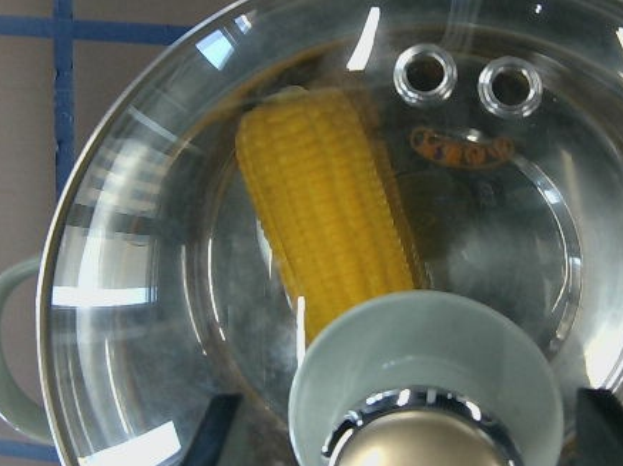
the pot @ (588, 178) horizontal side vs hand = right
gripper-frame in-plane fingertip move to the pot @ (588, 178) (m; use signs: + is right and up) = [0.078, 0.046]
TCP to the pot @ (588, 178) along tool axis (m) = 0.104
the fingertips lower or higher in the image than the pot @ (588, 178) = lower
